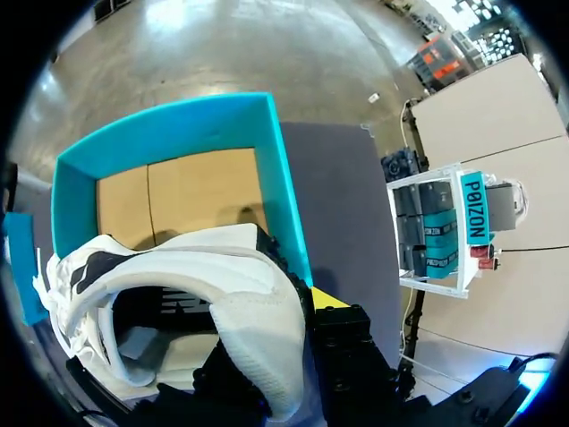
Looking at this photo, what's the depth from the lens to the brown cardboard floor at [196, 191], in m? Roughly 0.302 meters
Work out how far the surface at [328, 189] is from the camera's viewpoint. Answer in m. Roughly 0.382 meters
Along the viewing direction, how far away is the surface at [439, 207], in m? Roughly 0.930 meters
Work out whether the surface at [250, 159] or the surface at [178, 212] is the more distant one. The surface at [250, 159]
